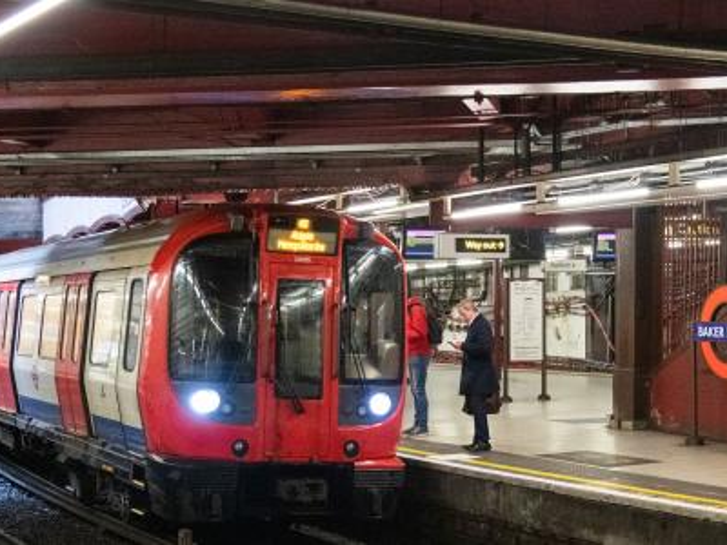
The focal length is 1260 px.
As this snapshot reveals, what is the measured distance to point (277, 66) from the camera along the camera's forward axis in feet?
27.4

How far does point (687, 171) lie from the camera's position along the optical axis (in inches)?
435

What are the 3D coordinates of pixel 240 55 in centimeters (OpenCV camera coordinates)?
(-82, -146, 848)

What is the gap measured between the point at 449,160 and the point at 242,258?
15.1 ft

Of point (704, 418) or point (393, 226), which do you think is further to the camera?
point (393, 226)

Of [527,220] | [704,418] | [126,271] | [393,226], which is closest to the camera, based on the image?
[126,271]

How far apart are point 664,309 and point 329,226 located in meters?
5.68

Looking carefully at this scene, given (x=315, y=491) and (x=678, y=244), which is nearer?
(x=315, y=491)

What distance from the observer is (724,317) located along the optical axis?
12.7m

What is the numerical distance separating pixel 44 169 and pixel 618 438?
7.07 metres

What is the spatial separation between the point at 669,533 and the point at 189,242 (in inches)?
158

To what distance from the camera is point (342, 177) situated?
14.8m

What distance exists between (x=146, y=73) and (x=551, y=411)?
30.0 feet

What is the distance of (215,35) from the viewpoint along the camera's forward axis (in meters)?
8.53

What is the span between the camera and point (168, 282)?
30.8 feet

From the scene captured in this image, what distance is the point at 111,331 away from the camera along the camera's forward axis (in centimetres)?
1032

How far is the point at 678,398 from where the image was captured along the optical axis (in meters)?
13.4

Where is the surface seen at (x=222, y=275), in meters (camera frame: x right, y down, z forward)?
(-1.07, 0.02, 9.58)

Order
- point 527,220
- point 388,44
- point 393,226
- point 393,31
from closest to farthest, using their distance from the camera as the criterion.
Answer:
point 393,31, point 388,44, point 527,220, point 393,226

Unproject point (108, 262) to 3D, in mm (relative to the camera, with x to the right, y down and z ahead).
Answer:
(-2192, -86, 10864)

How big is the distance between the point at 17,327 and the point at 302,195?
548 centimetres

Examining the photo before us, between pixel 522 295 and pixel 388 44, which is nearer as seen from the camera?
pixel 388 44

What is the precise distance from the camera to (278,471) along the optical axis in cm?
949
